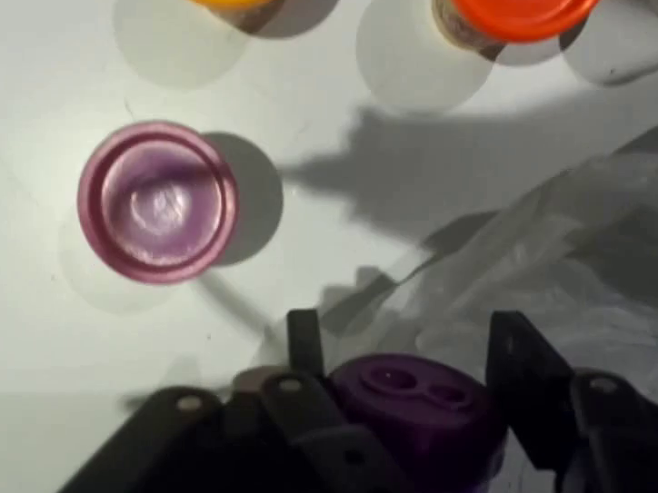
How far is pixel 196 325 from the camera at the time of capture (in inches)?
10.42

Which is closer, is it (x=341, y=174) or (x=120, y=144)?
(x=120, y=144)

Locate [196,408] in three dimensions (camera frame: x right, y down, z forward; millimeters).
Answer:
(-23, 28, 114)

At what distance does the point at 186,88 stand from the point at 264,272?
0.078 metres

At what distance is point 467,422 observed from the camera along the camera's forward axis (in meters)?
0.140

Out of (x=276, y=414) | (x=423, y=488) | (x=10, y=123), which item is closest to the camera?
(x=276, y=414)

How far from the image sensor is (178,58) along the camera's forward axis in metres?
0.257

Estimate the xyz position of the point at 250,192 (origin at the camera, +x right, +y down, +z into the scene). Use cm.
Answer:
(-3.1, -2.1, 26.2)

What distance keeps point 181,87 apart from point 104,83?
0.030 meters

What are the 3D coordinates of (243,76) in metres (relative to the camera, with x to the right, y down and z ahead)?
(-0.034, -0.066, 0.259)

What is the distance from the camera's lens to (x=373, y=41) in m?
0.260

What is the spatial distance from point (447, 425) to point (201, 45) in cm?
18.1

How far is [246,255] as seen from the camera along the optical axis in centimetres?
26.4

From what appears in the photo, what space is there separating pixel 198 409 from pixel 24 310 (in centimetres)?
17.9

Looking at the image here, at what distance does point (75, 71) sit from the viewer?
0.840 ft

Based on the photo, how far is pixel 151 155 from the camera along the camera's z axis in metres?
0.209

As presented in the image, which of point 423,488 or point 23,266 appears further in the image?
point 23,266

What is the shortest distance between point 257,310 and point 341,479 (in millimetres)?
177

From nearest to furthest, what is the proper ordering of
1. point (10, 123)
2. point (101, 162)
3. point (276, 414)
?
point (276, 414) < point (101, 162) < point (10, 123)

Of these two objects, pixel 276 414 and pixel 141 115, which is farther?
pixel 141 115

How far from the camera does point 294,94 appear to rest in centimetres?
26.0

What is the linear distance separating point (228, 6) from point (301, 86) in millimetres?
58

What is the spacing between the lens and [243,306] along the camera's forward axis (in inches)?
10.44
